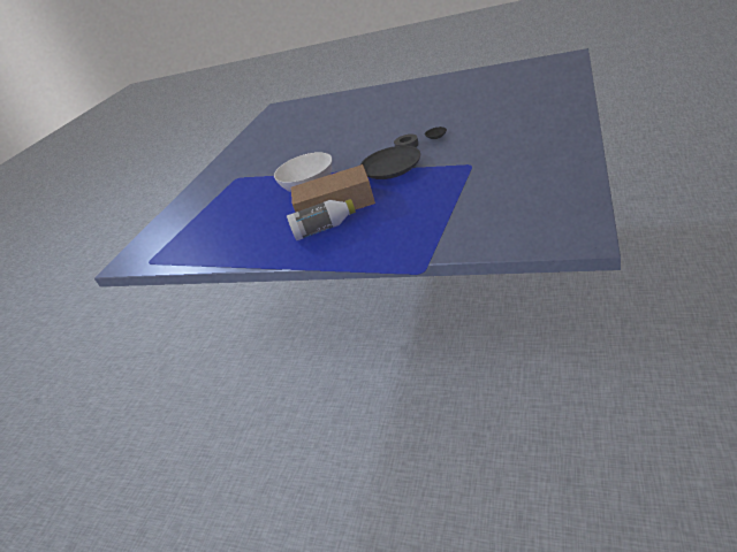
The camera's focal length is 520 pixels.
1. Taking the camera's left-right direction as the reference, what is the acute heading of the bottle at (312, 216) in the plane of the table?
Around 15°
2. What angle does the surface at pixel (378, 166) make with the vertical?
Around 88°
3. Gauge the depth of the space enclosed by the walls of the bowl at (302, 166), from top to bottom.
Around 5 cm
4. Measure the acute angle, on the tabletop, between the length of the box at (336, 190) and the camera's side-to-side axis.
Around 9°
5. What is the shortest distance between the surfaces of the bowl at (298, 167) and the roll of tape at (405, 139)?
Around 17 cm
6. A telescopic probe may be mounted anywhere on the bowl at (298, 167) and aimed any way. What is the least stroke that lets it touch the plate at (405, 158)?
Around 7 cm
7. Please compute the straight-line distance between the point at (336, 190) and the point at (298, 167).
Around 27 cm
